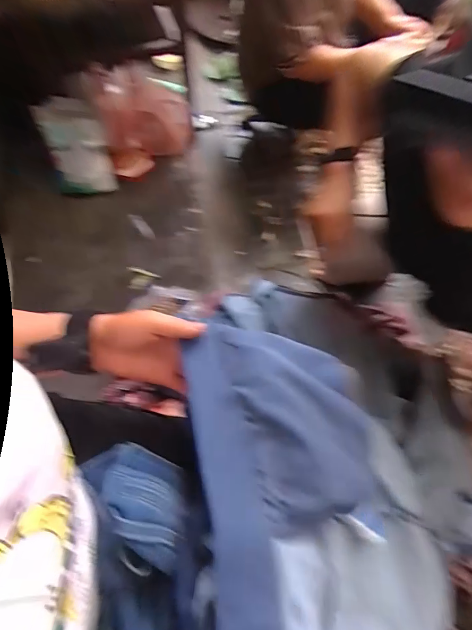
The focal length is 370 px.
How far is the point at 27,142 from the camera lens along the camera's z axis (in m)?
1.016

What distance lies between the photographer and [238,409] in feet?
1.126

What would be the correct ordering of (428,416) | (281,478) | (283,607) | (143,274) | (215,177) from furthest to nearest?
(215,177), (143,274), (428,416), (281,478), (283,607)

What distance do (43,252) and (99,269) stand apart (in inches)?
6.52

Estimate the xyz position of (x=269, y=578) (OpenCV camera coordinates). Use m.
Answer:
(0.025, 0.197, 0.282)

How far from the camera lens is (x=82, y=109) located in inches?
38.79

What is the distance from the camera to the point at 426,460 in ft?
1.961

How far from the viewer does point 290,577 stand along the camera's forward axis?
0.285 meters

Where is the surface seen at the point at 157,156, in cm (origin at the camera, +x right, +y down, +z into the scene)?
(-24.3, -49.4, 115.7)

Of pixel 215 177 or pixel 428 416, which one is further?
pixel 215 177

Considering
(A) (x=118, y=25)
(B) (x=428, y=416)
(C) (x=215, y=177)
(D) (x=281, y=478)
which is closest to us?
(D) (x=281, y=478)

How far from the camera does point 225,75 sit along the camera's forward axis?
1309mm

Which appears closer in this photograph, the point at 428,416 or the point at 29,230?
the point at 428,416

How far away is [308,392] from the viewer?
14.26 inches

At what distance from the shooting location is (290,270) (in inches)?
43.26

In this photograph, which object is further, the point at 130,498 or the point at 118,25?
the point at 118,25

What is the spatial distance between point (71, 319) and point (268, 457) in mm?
260

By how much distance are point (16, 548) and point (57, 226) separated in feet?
3.308

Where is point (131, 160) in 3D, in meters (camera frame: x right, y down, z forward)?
(-0.323, -0.480, 1.151)

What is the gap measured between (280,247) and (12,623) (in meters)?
1.027

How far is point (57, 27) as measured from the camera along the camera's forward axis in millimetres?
873

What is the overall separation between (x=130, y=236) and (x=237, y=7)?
904 mm

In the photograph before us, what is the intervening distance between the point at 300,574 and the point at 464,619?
855mm
